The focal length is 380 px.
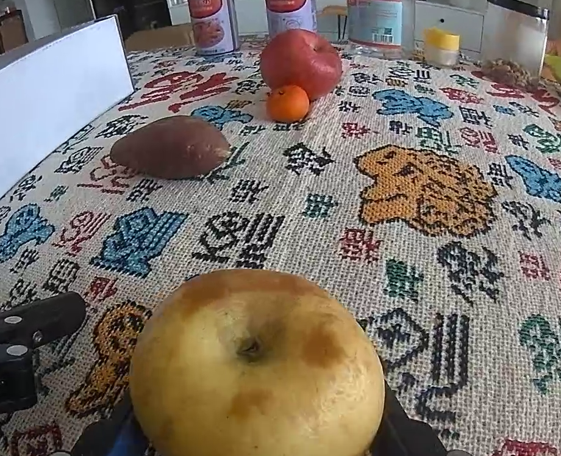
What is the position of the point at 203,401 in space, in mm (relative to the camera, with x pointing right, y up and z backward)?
(-16, -36, -70)

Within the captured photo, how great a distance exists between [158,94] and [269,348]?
0.370 m

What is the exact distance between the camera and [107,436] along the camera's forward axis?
2.83 inches

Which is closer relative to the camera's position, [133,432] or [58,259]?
[133,432]

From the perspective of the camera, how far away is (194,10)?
1.485 feet

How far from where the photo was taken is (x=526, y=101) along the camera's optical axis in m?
0.352

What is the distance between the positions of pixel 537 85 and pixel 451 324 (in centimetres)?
43.2

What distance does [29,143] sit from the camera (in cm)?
27.5

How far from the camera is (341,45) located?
0.493m

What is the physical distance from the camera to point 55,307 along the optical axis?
134mm

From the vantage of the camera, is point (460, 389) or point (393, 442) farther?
point (460, 389)

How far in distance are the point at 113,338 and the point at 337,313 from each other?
4.18 inches

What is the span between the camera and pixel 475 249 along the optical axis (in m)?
0.174

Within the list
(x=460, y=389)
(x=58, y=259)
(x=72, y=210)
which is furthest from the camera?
(x=72, y=210)

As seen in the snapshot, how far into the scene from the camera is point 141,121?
1.069 ft

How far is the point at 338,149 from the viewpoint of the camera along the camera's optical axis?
25.1 cm

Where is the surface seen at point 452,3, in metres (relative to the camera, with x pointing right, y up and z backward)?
(1.222, 1.642, -2.135)

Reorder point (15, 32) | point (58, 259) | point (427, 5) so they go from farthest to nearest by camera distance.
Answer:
point (15, 32) > point (427, 5) > point (58, 259)

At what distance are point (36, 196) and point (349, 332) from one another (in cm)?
26.4

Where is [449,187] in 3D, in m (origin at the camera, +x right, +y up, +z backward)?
(0.105, 0.028, -0.217)

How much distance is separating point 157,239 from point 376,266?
0.113 m

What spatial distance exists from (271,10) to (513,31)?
1.002 ft

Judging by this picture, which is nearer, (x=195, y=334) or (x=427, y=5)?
(x=195, y=334)
